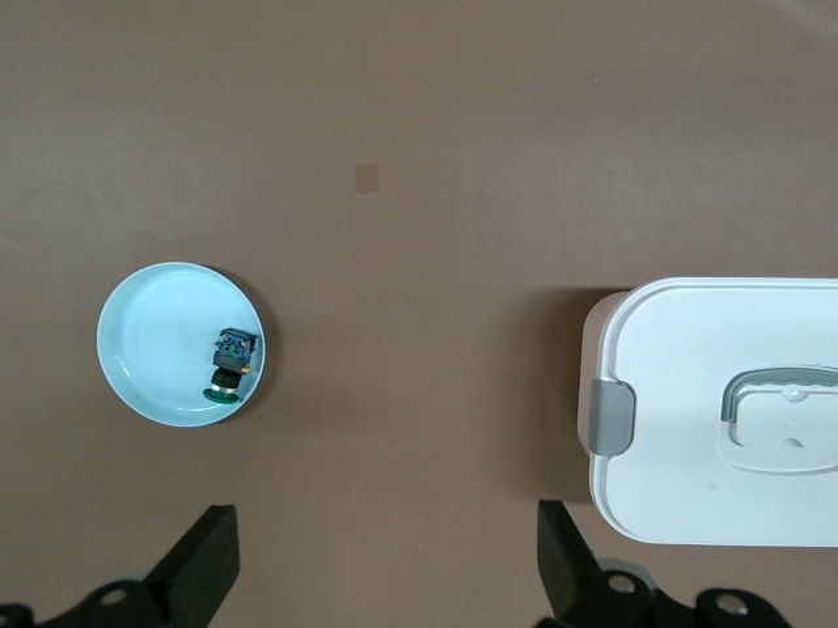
Edge to edge, how wide is the grey side clip at <610, 416>? -> 4 centimeters
What size is the grey side clip at <610, 416> along its longest edge? -> 7 centimeters
Tell me how far into the scene the recessed lid handle at <786, 377> sits, measured from the camera. -> 43 centimeters
Out of the grey side clip at <610, 416> and the small blue-and-teal switch at <232, 363>, which one is the farther away? -> The small blue-and-teal switch
nearer the camera? the light blue plate at <143, 352> or the white box at <681, 393> -> The white box
